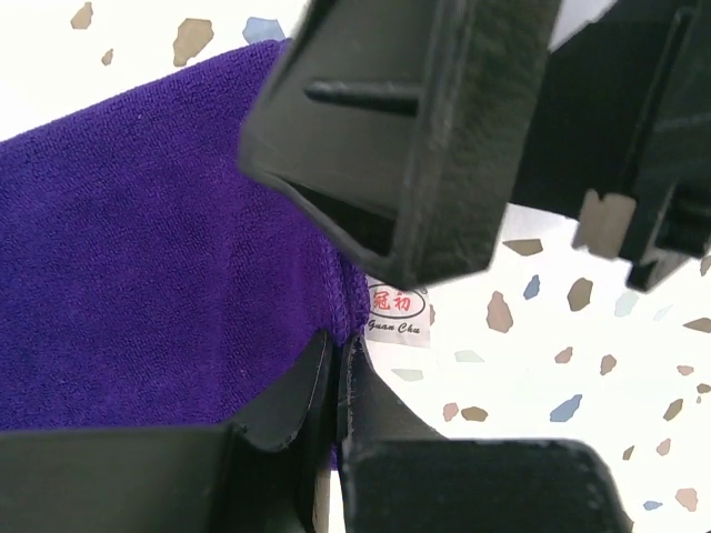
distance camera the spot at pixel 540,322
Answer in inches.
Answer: approximately 7.9 inches
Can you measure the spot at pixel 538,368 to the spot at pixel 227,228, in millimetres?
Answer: approximately 155 millimetres
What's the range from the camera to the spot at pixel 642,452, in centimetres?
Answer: approximately 22.9 centimetres
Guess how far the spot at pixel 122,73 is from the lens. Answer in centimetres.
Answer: approximately 15.3 centimetres
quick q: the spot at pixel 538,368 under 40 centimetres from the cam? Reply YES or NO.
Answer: YES
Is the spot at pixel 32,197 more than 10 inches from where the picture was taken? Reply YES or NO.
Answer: NO
